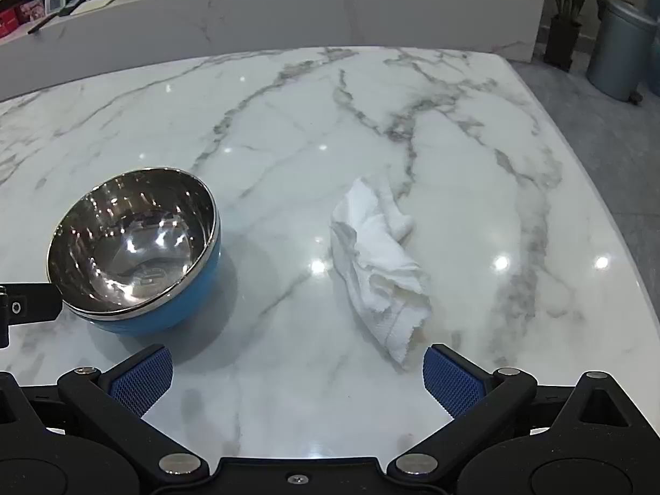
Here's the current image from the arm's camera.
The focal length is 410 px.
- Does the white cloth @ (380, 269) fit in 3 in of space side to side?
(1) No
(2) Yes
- (2) Yes
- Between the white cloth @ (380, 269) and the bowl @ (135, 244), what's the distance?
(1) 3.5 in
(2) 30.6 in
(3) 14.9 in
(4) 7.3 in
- (4) 7.3 in
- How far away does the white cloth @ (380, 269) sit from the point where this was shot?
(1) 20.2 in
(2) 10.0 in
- (2) 10.0 in
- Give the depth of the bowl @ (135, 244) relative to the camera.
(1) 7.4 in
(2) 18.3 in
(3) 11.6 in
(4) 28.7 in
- (3) 11.6 in
